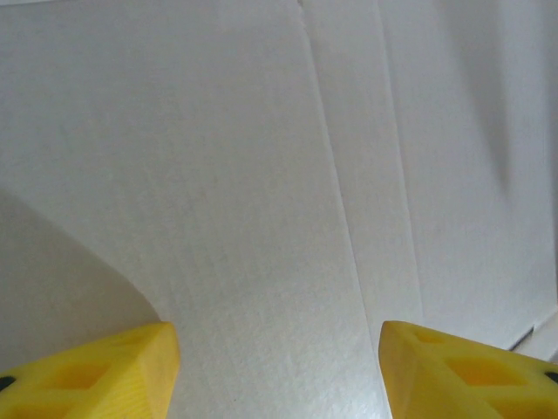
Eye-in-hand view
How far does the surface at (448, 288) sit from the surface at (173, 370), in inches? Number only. 4.8
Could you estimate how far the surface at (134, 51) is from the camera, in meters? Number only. 0.079
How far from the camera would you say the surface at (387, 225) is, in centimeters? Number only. 12.8
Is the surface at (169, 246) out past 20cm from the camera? No.
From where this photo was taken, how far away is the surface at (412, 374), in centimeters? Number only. 7.2
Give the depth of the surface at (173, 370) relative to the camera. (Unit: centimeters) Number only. 9.1
